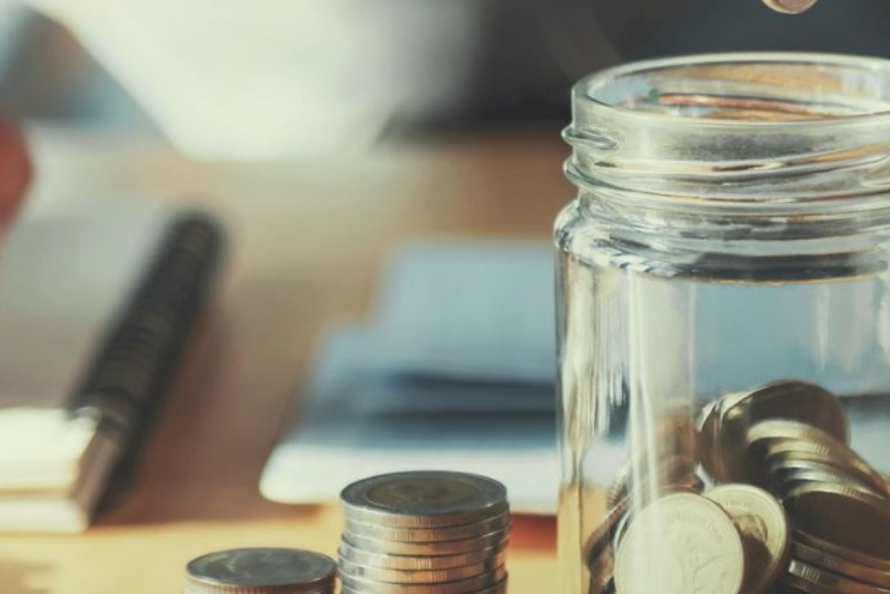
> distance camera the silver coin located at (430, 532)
~475 millimeters.
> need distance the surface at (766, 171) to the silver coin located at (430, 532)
~76 millimeters.
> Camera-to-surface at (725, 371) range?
~491 millimeters.
